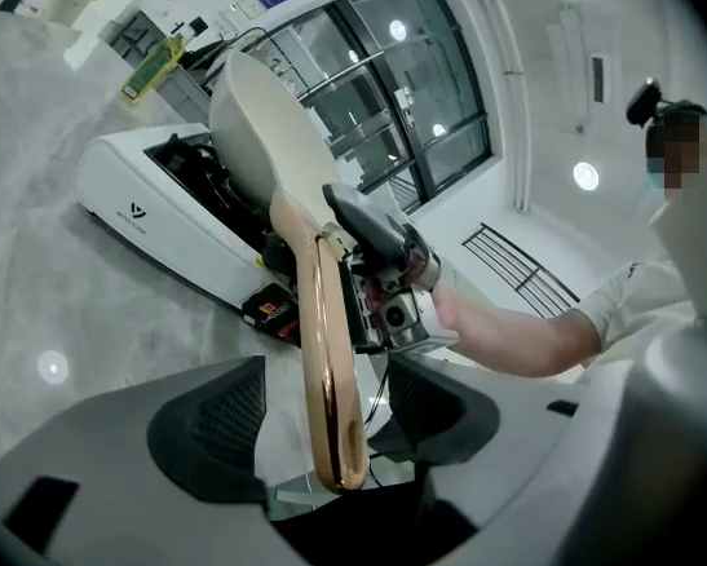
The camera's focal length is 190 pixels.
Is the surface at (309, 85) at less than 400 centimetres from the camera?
Yes.
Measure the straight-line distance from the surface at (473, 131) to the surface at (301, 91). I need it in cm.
304.5 centimetres.
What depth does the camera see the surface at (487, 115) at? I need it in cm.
244.6 centimetres.
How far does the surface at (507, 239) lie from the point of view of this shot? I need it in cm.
327.9 centimetres.
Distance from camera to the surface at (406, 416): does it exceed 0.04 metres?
Yes.
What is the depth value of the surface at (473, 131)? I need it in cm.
269.2 centimetres.
